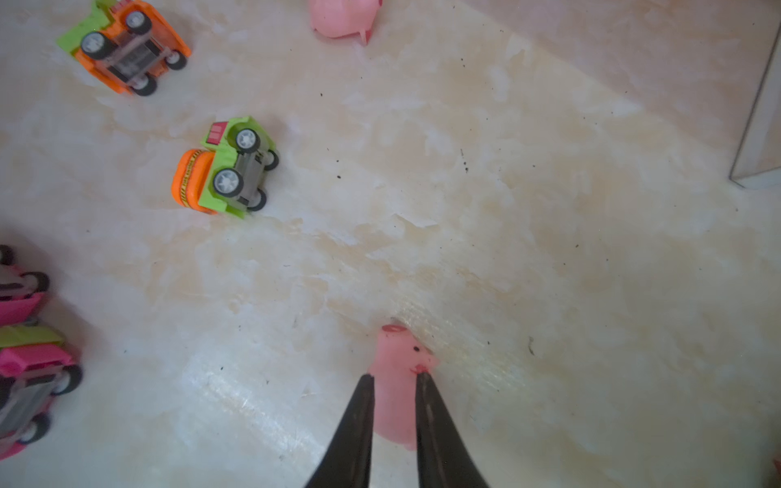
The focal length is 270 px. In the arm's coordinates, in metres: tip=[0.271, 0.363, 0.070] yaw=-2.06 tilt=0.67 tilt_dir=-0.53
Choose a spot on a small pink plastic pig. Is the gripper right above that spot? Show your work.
Small pink plastic pig: at (337, 17)
Where the gripper would land: (387, 353)
Gap right in the picture ~ -0.030 m
Gap up in the picture ~ 0.178 m
Picture right, in the arm's axes = (cos(yaw), sin(yaw)) = (cos(-2.06), sin(-2.06)) = (-0.470, -0.883)
Picture up, in the arm's axes = (-sin(yaw), cos(yaw)) = (0.883, -0.470)
Move = gap right * picture right + gap up * picture up = -0.030 * (-0.470, -0.883) + 0.178 * (0.883, -0.470) = (0.171, -0.057) m
New position = tip + move = (0.271, 0.363) + (0.171, -0.057) = (0.442, 0.306) m
Distance to move = sqrt(0.171**2 + (-0.057)**2) = 0.180 m
Lined up (within 0.02 m)? 0.180 >= 0.02, so no
